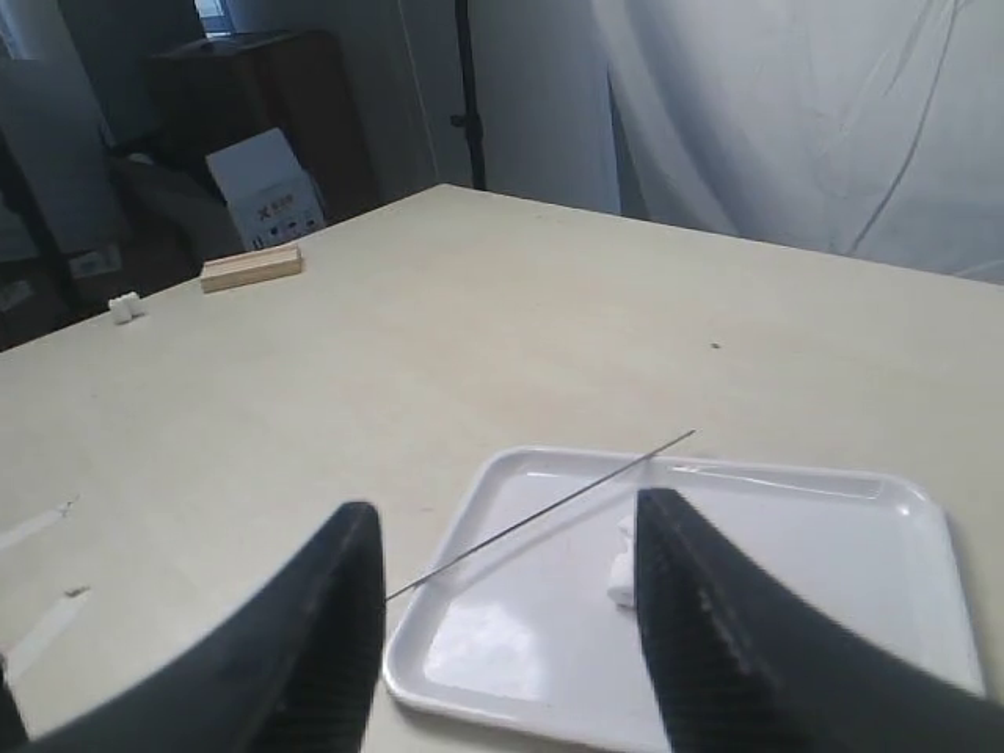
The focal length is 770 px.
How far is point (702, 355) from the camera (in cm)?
60.6
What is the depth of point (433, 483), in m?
0.511
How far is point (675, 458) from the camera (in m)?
0.481
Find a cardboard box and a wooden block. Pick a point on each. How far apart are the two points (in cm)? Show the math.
Cardboard box: at (259, 176), depth ≈ 176.7 cm
Wooden block: at (253, 265), depth ≈ 91.8 cm
Difference in the image plane ≈ 38.5 cm
Depth difference = 176.7 - 91.8 = 84.9 cm
Total distance = sqrt(difference in the image plane^2 + depth difference^2) = sqrt(38.5^2 + 84.9^2) = 93.2 cm
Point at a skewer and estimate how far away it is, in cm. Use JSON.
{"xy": [565, 499], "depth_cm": 47.3}
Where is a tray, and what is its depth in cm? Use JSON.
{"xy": [860, 565], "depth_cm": 39.3}
